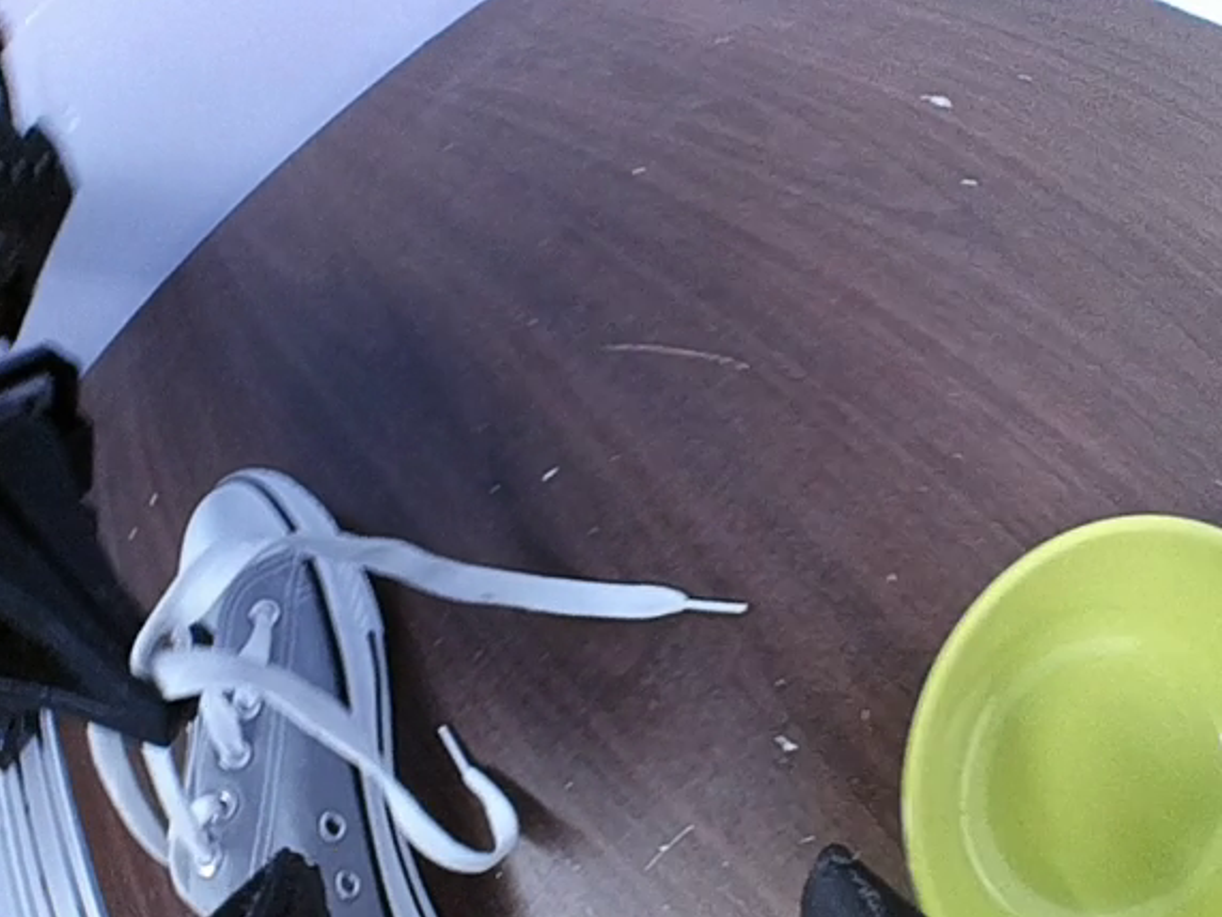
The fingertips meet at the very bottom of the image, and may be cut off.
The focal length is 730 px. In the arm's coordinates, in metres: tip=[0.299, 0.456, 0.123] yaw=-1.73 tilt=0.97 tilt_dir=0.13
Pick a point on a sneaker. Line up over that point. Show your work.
Sneaker: pixel (265, 627)
Spot straight below the gripper: (714, 876)
Offset right in the picture ≈ -0.122 m
Offset up in the picture ≈ 0.076 m
Picture right, in the arm's axes = (cos(yaw), sin(yaw)) = (cos(-1.73), sin(-1.73)) = (-0.159, -0.987)
Picture up, in the arm's axes = (-sin(yaw), cos(yaw)) = (0.987, -0.159)
Move = offset right × picture right + offset up × picture up = -0.122 × (-0.159, -0.987) + 0.076 × (0.987, -0.159) = (0.094, 0.108) m
Target = tip + move = (0.299, 0.456) + (0.094, 0.108) = (0.393, 0.564) m
Distance to move = √(0.094² + 0.108²) = 0.143 m
Lined up to begin with (within 0.02 m)? 0.143 ≥ 0.02, so no
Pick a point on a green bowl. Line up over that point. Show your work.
Green bowl: pixel (1062, 762)
Spot straight below the gripper: (714, 876)
Offset right in the picture ≈ 0.097 m
Offset up in the picture ≈ 0.015 m
Picture right, in the arm's axes = (cos(yaw), sin(yaw)) = (cos(-1.73), sin(-1.73)) = (-0.159, -0.987)
Picture up, in the arm's axes = (-sin(yaw), cos(yaw)) = (0.987, -0.159)
Move = offset right × picture right + offset up × picture up = 0.097 × (-0.159, -0.987) + 0.015 × (0.987, -0.159) = (-0.001, -0.098) m
Target = tip + move = (0.299, 0.456) + (-0.001, -0.098) = (0.298, 0.358) m
Distance to move = √((-0.001)² + (-0.098)²) = 0.098 m
Lined up to begin with (within 0.02 m)? 0.098 ≥ 0.02, so no
